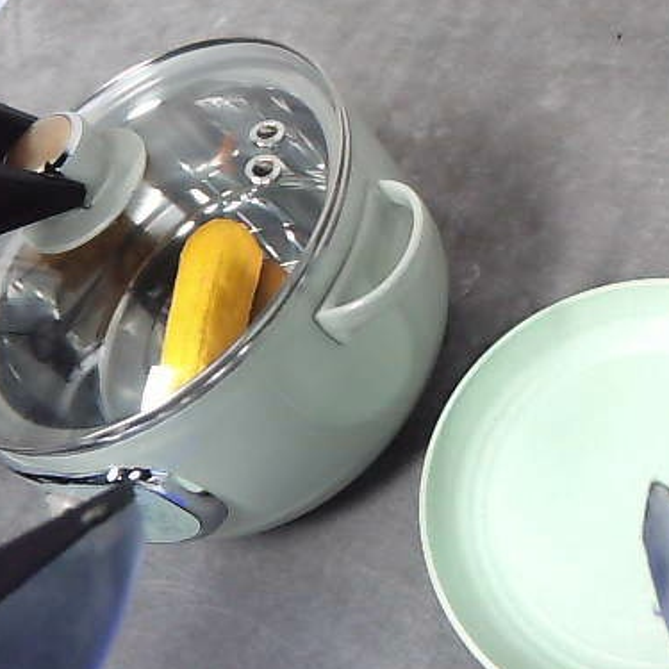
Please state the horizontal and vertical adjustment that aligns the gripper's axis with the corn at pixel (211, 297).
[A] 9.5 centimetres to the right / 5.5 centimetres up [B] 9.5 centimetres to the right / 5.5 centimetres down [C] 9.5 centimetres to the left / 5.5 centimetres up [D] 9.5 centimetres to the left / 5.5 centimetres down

D

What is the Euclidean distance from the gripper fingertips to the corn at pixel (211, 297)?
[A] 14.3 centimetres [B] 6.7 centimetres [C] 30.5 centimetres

C

